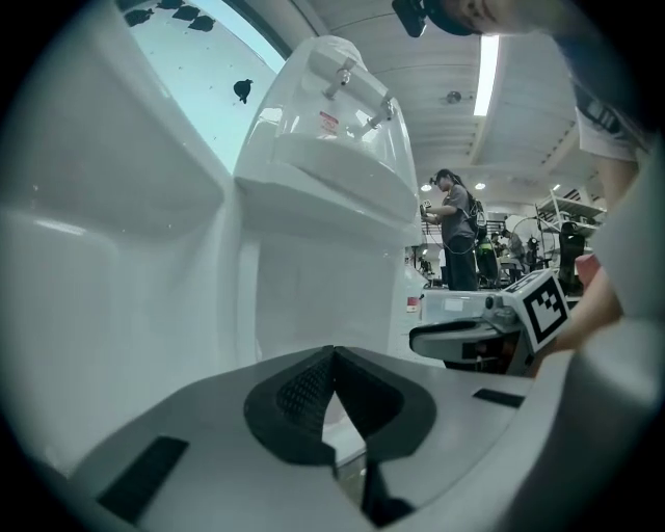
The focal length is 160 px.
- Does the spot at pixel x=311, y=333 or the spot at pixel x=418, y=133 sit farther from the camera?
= spot at pixel x=418, y=133
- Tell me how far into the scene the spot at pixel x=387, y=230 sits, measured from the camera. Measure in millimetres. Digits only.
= 209
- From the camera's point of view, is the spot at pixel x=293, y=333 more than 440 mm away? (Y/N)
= N
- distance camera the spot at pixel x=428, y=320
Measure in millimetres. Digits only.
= 1036
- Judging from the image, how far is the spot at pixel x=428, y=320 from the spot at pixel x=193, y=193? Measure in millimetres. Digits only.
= 1341
